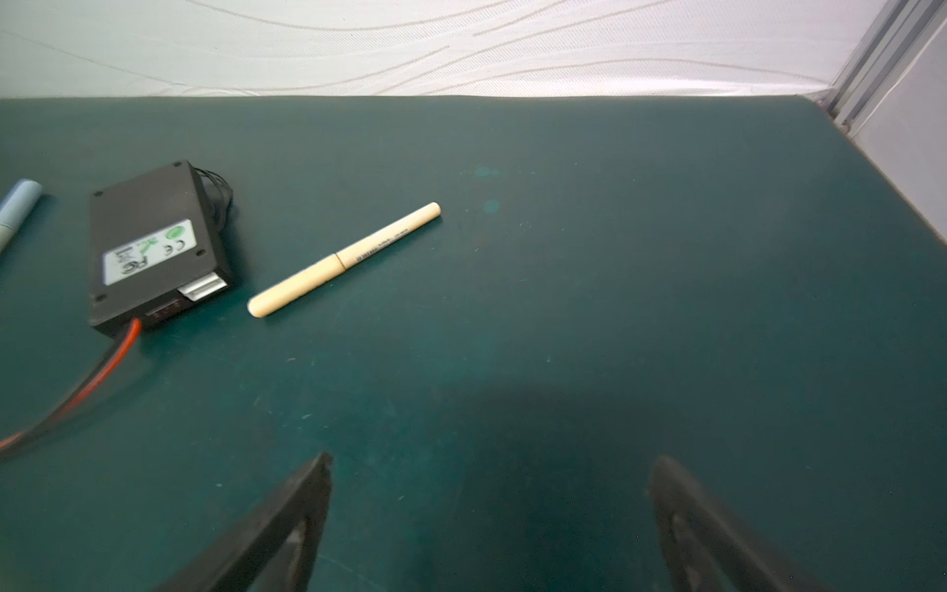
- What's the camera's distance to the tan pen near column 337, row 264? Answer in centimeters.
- 22.3 centimeters
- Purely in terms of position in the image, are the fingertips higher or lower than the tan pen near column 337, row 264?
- lower
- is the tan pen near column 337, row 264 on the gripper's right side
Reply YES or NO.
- NO
